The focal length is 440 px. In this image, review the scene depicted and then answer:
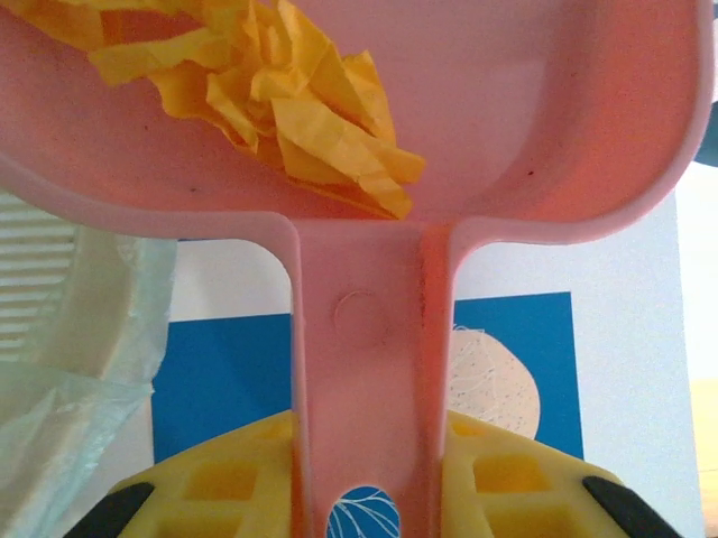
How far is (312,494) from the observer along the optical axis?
2.83 inches

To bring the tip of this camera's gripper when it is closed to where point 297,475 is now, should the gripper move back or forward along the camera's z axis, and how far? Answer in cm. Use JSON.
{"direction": "back", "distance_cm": 2.1}

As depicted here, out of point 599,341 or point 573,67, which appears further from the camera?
point 599,341

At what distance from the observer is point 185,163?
0.328ft

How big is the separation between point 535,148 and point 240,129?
0.07m

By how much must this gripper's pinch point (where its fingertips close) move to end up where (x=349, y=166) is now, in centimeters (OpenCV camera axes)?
(-0.4, -5.7, 0.1)

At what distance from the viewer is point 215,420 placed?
61.1cm

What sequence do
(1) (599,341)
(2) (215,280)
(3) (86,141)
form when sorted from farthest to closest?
(1) (599,341)
(2) (215,280)
(3) (86,141)

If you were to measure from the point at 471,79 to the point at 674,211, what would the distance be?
0.75 meters

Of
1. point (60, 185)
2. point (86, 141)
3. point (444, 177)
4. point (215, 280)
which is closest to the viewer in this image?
point (60, 185)

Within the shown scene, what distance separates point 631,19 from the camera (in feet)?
0.34

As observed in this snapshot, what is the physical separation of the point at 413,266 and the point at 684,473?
0.84m

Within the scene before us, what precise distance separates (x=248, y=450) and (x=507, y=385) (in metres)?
0.64

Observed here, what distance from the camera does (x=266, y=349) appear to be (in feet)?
2.05

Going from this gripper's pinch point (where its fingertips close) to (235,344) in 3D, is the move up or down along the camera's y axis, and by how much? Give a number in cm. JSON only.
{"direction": "down", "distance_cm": 7.2}

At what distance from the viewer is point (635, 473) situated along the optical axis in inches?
26.29

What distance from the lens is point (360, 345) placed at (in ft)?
0.24

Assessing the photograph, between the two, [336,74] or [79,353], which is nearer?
[336,74]

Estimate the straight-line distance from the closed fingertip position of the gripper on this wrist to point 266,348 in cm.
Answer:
55.2

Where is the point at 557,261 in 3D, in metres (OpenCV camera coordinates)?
(0.301, -0.010, 0.670)

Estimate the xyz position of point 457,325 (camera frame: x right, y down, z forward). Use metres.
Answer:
(0.143, 0.084, 0.649)

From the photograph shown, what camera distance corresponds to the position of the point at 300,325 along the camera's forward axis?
7.0cm

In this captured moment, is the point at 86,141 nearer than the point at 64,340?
Yes

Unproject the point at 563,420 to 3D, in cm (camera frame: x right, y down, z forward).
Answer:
(30.7, 23.0, 66.0)

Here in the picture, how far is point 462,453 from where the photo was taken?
0.239 feet

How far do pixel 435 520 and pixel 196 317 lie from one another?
589mm
